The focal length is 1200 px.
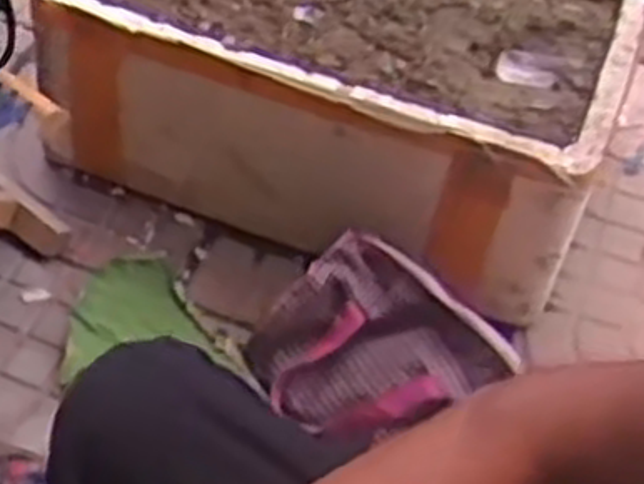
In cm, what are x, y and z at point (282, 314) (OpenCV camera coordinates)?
(-3.4, 6.2, 102.4)

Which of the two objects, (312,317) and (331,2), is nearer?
(312,317)

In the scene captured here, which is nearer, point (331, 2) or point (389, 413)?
point (389, 413)

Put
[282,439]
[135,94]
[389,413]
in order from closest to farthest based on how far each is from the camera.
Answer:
[282,439]
[389,413]
[135,94]

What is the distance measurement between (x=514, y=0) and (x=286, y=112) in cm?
26.8

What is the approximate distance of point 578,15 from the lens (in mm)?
1141

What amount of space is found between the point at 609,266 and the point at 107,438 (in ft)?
2.557

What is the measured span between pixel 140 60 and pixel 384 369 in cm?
35.3

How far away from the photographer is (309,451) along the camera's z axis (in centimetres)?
53.4

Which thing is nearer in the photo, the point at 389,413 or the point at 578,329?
the point at 389,413

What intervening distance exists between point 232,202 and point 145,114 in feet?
0.414

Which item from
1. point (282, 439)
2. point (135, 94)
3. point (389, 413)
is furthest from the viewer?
point (135, 94)

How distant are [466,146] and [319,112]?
128mm

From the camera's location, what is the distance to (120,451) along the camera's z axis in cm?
52.0

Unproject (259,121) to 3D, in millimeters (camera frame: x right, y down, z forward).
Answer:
(-56, -108, 1064)

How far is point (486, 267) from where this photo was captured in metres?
1.103

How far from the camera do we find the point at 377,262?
1024 millimetres

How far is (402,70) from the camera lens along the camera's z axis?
106.6cm

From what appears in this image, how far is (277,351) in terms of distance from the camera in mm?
1034

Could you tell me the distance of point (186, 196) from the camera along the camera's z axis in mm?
1180

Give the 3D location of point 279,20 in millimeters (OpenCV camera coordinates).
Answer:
(-39, -205, 1104)

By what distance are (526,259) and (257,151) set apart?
0.259 meters

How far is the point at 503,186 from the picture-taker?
1.021 m
